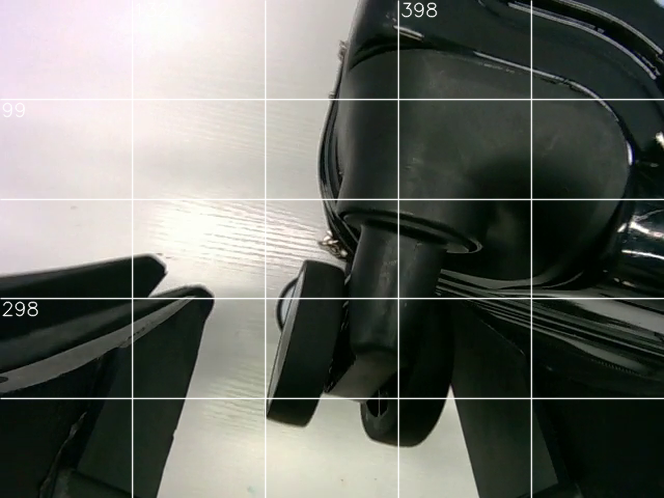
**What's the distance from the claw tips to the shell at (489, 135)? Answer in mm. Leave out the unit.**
80

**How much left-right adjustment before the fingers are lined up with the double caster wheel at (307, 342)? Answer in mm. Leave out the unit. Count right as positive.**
-3

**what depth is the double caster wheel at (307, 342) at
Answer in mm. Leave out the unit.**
121

